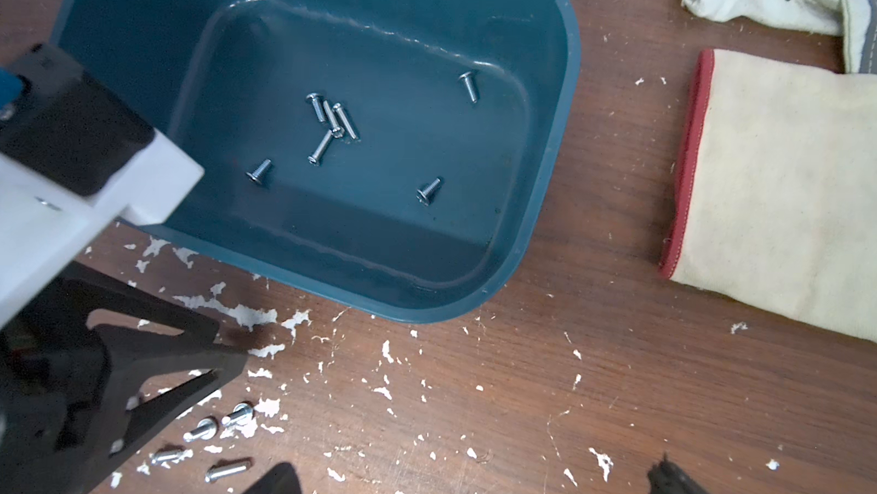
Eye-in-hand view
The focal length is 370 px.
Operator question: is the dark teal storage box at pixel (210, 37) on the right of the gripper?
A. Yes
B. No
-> B.
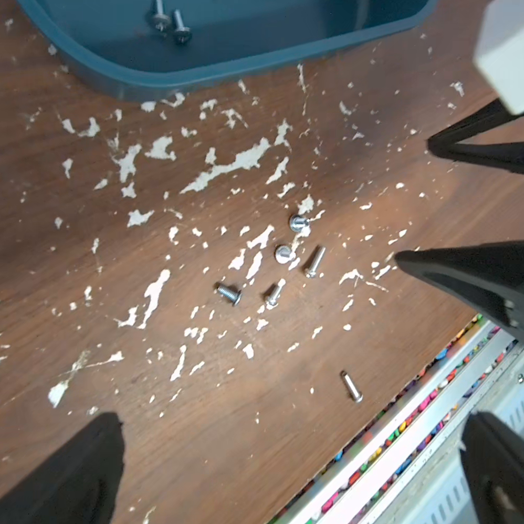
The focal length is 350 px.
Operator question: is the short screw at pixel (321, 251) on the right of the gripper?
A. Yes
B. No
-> A.
